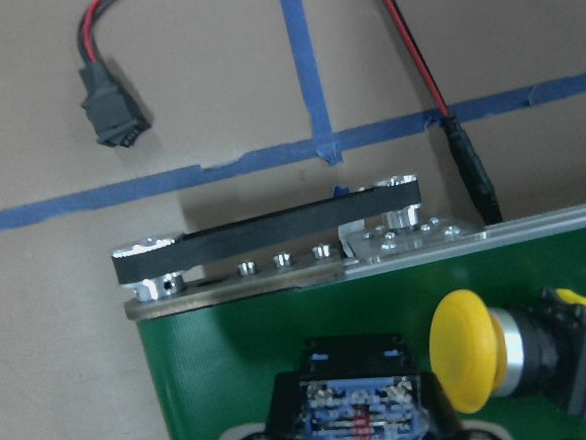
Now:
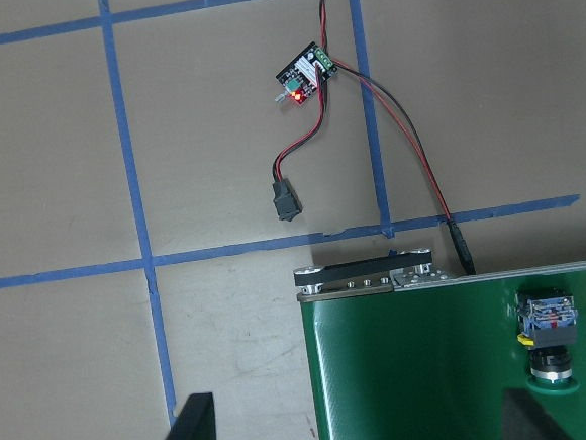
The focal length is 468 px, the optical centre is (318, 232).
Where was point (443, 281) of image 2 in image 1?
[449, 242]
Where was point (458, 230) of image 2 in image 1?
[464, 136]
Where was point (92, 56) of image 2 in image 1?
out of view
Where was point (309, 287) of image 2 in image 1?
[149, 285]
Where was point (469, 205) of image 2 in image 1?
[482, 86]
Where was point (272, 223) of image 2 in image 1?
[93, 152]
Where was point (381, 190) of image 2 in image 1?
[308, 69]
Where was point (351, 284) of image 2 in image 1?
[246, 268]
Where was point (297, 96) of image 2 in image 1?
out of view
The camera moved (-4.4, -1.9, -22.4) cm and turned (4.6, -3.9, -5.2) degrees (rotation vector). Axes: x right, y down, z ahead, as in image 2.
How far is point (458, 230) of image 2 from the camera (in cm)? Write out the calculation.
Same point in image 1: (464, 136)
Lens distortion: small
Corrected for the turn = (464, 136) rotated by (-4.6, 3.9, 5.2) degrees = (504, 188)
Disparity in x = 504 - 458 = 46 px
Pixels from centre = 504 - 318 = 186 px
Depth = (focal length * move right - pixels from centre * move ahead) / disparity = (468 * (-4.4) - 186 * (-22.4)) / 46 = (-2059.2 - (-4166.4)) / 46 = 2107.2 / 46 = 45.8 cm
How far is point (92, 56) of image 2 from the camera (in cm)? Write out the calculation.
Same point in image 1: out of view, so can't triangulate
Estimated depth ≈ 45.5 cm
